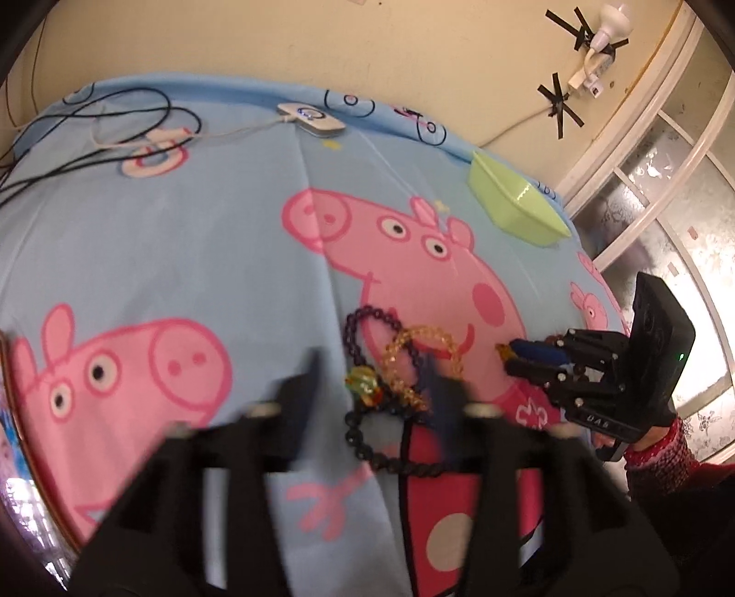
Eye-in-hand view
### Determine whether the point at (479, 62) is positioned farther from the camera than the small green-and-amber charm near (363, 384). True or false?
True

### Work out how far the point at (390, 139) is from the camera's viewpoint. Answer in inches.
15.5 inches

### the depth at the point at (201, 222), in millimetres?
172 millimetres

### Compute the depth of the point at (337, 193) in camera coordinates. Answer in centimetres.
25.3 centimetres

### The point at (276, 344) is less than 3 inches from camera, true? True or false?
False

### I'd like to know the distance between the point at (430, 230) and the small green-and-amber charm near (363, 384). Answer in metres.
0.184 metres

